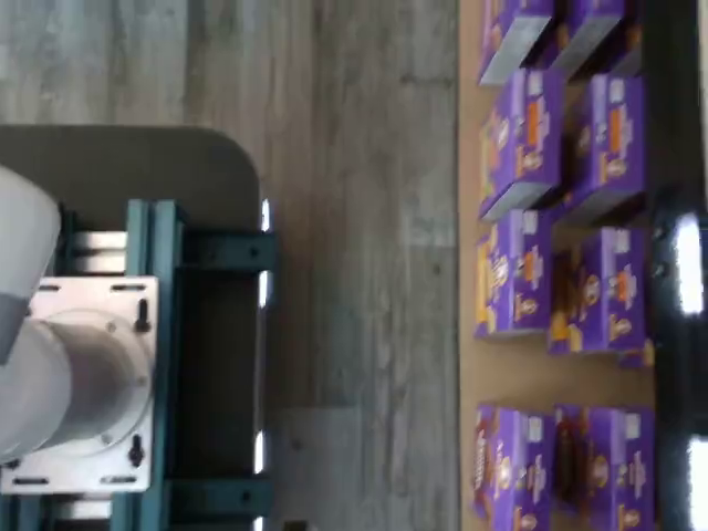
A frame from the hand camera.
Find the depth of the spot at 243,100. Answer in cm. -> 106.3
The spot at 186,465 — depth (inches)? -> 25.8
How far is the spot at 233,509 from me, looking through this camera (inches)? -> 24.8
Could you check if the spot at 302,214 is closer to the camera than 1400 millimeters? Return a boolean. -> True
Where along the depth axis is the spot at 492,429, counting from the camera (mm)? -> 830
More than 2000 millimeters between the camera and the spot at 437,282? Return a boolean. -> False
